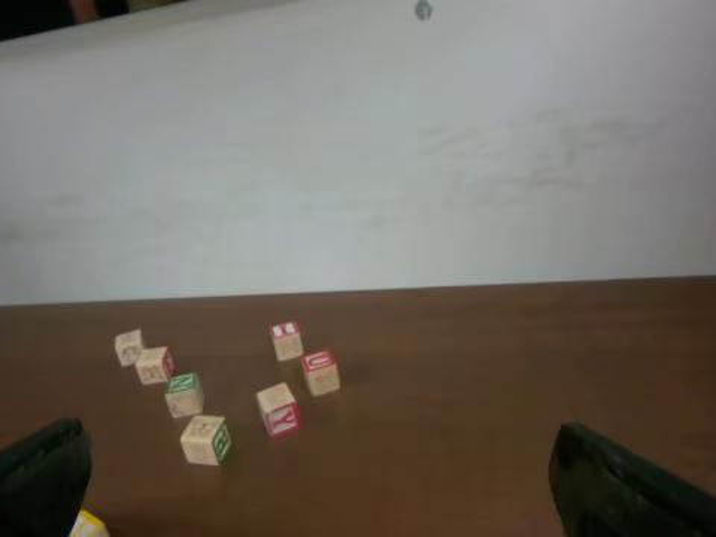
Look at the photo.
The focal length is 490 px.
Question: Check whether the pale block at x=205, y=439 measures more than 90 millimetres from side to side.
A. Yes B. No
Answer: B. No

